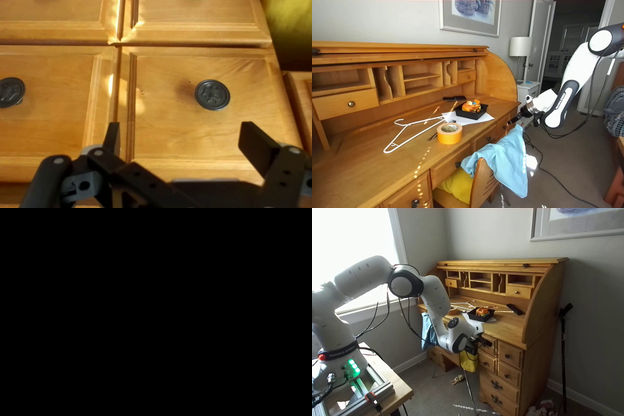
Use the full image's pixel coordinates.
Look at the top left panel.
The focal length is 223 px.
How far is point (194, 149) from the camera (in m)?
0.196
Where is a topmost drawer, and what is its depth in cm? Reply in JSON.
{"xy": [165, 72], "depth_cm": 23.0}
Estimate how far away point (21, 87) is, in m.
0.201
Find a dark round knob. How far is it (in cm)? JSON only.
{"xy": [212, 94], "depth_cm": 19.7}
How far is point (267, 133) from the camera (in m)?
0.202
